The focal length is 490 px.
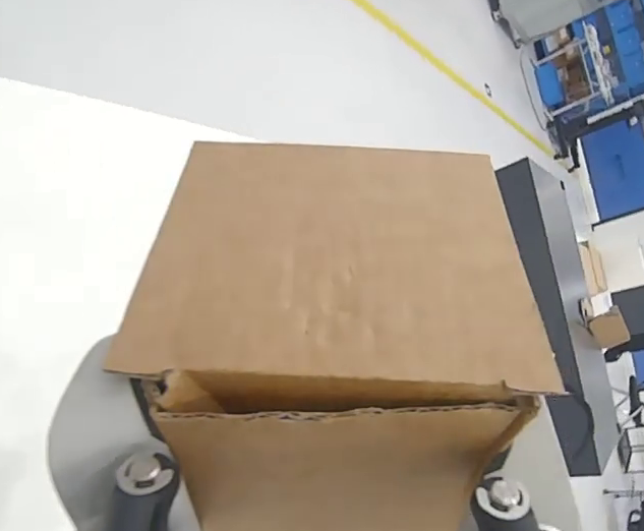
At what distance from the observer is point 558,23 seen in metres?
5.87

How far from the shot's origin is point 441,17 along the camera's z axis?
13.693 feet

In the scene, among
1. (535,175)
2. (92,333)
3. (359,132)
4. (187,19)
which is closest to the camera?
(92,333)

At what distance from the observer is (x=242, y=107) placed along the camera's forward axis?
188.8 centimetres

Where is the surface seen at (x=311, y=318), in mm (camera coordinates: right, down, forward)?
(-2, 10, 94)

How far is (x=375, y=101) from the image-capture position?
9.183ft

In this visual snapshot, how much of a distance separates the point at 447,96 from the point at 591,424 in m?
3.17

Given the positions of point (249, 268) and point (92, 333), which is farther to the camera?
point (92, 333)

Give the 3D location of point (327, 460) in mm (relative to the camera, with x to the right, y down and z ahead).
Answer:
(1, 40, 95)

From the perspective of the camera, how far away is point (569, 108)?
6.40 metres

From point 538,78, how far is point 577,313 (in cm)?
623.3

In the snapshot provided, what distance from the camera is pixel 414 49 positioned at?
3.49m

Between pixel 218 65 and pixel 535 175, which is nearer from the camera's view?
pixel 535 175

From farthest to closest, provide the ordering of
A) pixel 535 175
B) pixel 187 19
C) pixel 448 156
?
pixel 187 19, pixel 535 175, pixel 448 156

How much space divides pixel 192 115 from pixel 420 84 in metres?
2.14

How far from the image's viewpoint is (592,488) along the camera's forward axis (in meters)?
4.37

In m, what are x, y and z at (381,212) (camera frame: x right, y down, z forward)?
(0.014, -0.012, 0.119)

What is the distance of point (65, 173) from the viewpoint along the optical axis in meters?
0.51

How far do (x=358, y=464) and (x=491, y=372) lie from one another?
0.03 m

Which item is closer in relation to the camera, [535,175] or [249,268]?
[249,268]

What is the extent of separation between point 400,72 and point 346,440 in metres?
3.34

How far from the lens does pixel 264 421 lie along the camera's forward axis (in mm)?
86

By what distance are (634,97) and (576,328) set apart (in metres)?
6.37
